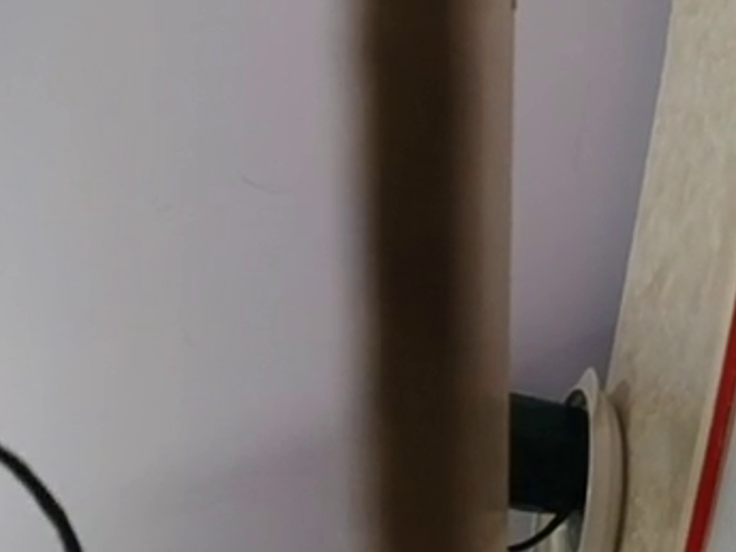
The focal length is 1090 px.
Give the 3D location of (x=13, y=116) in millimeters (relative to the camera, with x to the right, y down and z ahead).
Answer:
(-285, -127, 854)

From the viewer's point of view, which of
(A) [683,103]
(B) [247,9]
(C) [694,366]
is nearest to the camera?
(C) [694,366]

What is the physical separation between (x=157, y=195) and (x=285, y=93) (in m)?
0.13

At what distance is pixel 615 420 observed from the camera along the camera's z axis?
74.4cm

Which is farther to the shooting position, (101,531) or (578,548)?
(101,531)

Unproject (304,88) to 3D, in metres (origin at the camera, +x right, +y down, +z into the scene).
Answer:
(-0.050, -0.147, 0.852)

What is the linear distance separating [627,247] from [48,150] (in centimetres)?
46.9

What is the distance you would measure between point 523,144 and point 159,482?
1.321 feet

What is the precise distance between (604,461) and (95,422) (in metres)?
0.41

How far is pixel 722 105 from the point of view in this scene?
643 mm

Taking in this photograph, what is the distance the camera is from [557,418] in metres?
0.79

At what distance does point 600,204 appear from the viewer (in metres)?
0.85

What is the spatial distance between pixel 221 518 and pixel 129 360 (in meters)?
0.15

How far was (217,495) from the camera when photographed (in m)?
0.88

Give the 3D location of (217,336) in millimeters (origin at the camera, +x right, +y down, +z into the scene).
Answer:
(-121, 49, 870)

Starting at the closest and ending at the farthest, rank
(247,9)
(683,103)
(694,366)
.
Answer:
(694,366), (683,103), (247,9)

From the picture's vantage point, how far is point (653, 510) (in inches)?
25.47

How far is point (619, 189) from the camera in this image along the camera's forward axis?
2.770 ft

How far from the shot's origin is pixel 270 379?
87.3 cm

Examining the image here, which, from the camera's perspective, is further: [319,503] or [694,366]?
[319,503]

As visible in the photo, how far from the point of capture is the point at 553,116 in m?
0.85

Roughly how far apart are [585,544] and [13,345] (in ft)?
1.57
